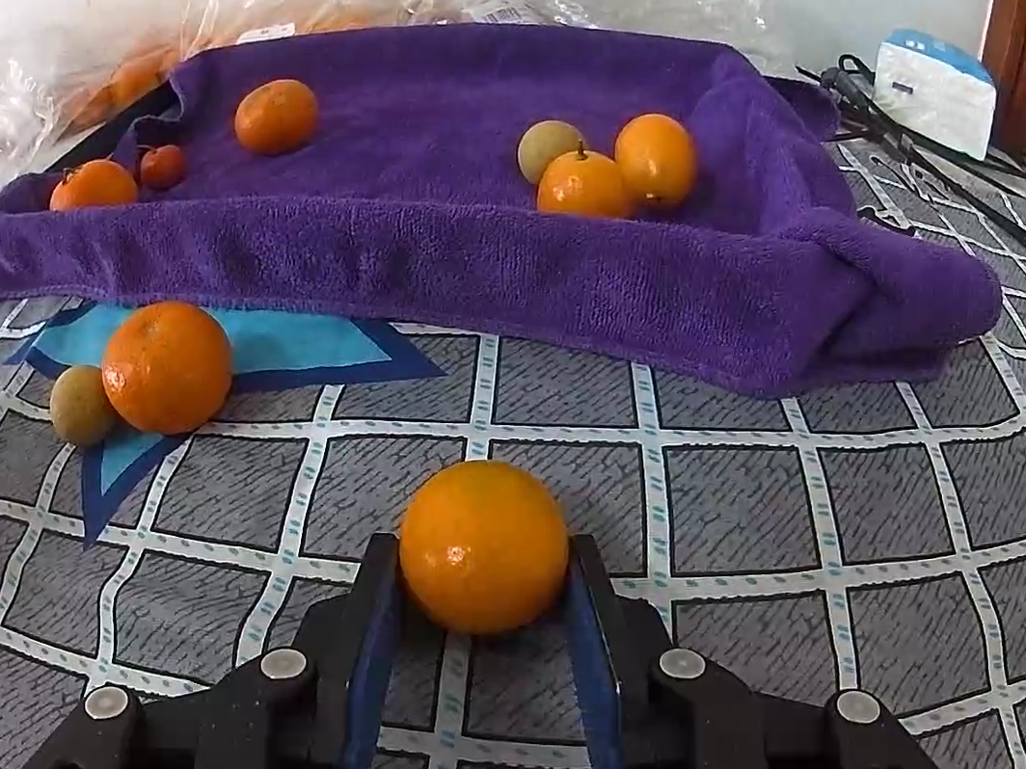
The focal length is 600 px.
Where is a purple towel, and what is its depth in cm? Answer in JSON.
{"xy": [762, 290], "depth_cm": 13.8}
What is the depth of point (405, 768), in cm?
9.6
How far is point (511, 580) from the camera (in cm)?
10.1
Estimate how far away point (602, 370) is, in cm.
16.0
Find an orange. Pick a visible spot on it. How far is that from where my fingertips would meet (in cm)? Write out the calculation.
Where the fingertips would meet: pixel (487, 564), depth ≈ 12.9 cm
Orange: pixel (483, 534), depth ≈ 10.2 cm
Forward = object depth − fingertip depth = 10.2 − 12.9 = -2.7 cm
Right of the fingertips ≈ -0.1 cm
Down from the fingertips ≈ -1.3 cm
Distance = √(forward² + right² + down²) = √((-2.7)² + (-0.1)² + (-1.3)²) = 3.0 cm
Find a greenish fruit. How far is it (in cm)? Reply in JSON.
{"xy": [553, 138], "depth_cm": 20.4}
